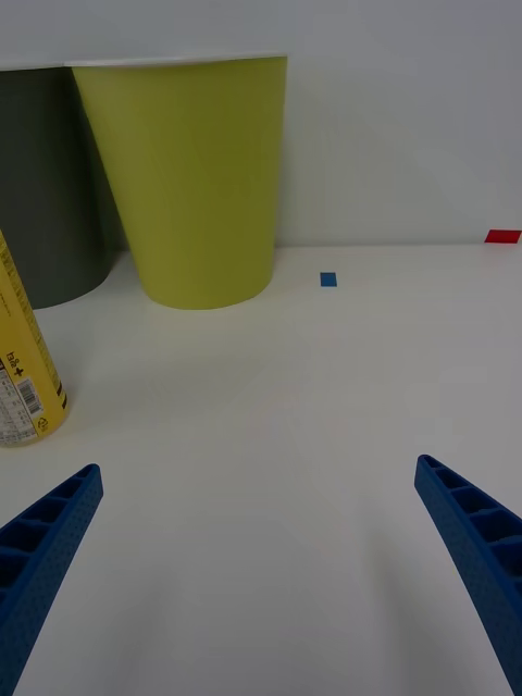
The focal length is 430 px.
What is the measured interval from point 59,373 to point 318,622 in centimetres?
29.3

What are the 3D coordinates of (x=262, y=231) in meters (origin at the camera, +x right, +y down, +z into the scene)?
(0.006, -0.125, 0.447)

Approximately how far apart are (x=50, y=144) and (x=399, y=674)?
0.48 metres

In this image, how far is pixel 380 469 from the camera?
283mm

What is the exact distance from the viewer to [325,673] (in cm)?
19.1

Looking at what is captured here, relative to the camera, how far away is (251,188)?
0.40 m

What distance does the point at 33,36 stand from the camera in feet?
1.56

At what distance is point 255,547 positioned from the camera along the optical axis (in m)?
0.24

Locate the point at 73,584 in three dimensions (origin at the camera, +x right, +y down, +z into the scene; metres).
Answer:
(-0.099, 0.126, 0.228)

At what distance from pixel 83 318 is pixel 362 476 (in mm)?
337

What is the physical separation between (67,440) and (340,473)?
19.8cm

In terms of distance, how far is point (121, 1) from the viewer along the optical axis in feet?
1.49

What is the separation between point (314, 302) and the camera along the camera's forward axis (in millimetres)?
469

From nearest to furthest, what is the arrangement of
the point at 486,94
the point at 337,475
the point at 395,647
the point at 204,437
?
the point at 395,647, the point at 337,475, the point at 204,437, the point at 486,94

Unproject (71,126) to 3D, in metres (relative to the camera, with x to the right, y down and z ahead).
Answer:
(-0.183, -0.222, 0.419)

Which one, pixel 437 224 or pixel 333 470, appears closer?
pixel 333 470

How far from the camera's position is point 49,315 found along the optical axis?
46.8 centimetres

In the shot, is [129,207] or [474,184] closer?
[129,207]

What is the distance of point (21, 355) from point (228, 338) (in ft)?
0.62

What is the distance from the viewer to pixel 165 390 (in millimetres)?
357

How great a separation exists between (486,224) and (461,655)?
1.775 feet

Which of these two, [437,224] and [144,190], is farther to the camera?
[437,224]

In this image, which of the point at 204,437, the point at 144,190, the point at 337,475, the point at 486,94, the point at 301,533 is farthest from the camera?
the point at 486,94
